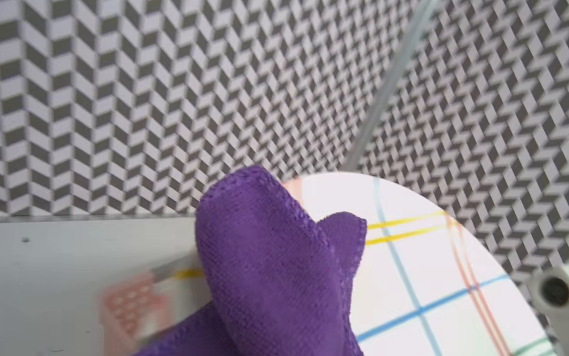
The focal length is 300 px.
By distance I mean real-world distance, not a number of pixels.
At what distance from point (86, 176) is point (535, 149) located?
80.6 centimetres

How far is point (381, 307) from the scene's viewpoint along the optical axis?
0.515ft

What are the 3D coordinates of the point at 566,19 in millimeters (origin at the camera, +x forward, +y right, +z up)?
(560, 475, 247)

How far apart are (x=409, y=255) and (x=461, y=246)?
46 mm

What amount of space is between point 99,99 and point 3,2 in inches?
5.26

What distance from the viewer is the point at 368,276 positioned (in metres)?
0.160

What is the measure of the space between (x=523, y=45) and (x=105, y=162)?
77.6cm

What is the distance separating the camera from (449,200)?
0.701 m

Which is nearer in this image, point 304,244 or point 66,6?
point 304,244

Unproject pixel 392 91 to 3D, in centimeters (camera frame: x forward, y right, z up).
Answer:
(79.4, 27.1, 19.7)

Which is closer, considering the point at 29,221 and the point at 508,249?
the point at 29,221

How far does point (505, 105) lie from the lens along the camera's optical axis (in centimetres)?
62.2

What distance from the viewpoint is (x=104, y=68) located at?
42.8 cm

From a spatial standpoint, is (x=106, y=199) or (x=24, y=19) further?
(x=106, y=199)

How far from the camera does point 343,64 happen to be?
0.693 meters

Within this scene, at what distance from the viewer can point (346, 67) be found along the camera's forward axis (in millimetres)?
705

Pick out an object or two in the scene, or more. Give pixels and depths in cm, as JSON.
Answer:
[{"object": "purple cloth", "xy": [272, 308], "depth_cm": 8.4}]

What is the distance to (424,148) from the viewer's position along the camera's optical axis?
740 millimetres
